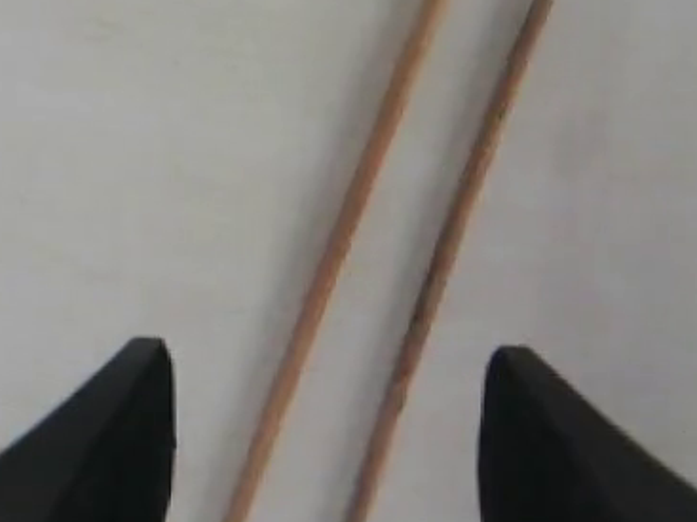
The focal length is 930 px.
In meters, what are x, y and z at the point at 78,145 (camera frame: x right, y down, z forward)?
(-0.074, -0.032, 0.254)

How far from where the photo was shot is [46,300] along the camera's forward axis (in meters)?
0.263

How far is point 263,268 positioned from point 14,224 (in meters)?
0.071

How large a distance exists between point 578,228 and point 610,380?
0.051 meters

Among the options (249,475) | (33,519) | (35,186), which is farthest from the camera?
(249,475)

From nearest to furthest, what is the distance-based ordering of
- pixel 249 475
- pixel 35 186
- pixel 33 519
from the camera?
pixel 33 519 → pixel 35 186 → pixel 249 475

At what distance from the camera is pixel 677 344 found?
12.03 inches

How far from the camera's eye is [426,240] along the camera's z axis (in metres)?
0.282

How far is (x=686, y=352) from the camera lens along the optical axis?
1.007 feet

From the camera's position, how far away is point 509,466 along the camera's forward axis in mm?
109

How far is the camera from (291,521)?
0.972 feet

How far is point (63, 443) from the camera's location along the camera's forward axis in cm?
9.1

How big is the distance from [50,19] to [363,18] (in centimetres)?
8.7

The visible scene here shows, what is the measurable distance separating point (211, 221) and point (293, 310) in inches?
1.44

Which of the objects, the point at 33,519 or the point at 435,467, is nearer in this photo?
the point at 33,519

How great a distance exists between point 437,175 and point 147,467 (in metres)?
0.183

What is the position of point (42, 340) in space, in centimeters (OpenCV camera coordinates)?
(-8.7, 2.3, 26.6)

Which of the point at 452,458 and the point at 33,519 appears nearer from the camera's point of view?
the point at 33,519

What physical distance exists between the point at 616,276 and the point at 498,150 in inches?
2.19

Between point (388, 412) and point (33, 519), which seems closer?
point (33, 519)

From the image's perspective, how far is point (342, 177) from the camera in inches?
10.69

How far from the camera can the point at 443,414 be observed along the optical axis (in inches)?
11.68

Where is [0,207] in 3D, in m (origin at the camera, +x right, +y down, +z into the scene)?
(-0.096, -0.015, 0.254)
